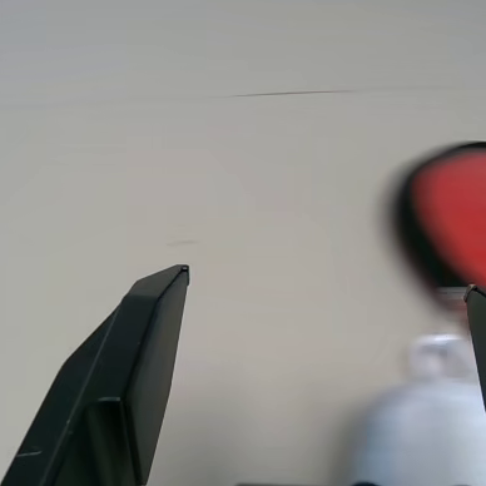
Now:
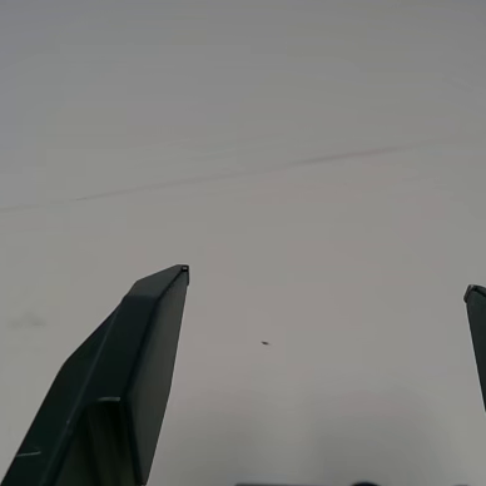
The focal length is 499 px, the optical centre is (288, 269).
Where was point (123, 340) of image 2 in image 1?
on the gripper
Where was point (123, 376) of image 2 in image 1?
on the gripper
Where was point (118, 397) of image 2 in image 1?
on the gripper
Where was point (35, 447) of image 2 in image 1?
on the gripper
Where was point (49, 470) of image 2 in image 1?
on the gripper
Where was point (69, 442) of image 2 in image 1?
on the gripper
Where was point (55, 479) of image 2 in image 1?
on the gripper
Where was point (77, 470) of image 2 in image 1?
on the gripper
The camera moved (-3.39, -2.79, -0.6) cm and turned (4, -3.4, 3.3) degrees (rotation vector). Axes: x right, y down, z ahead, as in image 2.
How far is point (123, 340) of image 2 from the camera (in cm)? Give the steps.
In image 1: it moves with the camera, so can't triangulate
Depth: about 9.0 cm
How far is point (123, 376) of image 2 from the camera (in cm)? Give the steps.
In image 1: it moves with the camera, so can't triangulate
Depth: about 8.2 cm
